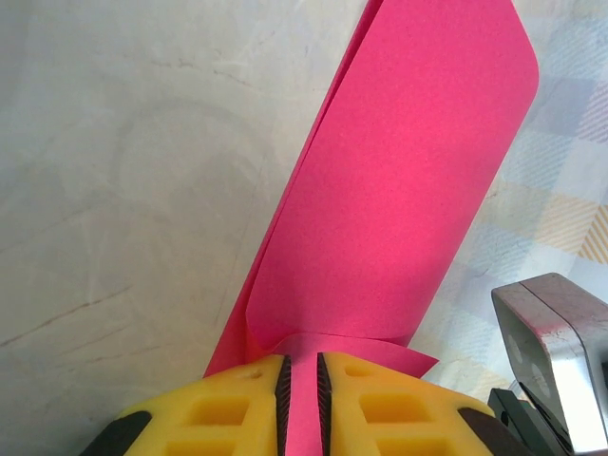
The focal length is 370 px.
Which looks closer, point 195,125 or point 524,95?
point 195,125

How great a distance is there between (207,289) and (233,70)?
38 mm

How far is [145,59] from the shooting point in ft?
0.156

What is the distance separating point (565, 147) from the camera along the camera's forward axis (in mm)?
239

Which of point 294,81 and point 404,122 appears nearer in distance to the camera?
point 294,81

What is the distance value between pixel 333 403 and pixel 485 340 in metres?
0.250

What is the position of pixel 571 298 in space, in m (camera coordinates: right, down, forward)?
(0.084, 0.021, 0.113)

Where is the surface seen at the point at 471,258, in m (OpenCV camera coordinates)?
(0.082, 0.014, 0.176)

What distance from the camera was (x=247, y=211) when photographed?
2.71 inches

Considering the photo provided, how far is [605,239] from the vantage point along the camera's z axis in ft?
1.833

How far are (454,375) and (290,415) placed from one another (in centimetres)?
17.6

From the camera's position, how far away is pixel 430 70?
9.3 centimetres

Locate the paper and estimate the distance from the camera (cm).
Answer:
[399, 190], 10.2 cm

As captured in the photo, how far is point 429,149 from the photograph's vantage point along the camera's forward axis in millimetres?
105

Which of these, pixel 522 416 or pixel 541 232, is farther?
pixel 541 232

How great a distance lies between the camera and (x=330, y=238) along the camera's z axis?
88mm

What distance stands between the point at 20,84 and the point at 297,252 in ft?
0.183

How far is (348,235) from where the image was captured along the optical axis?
9.3cm
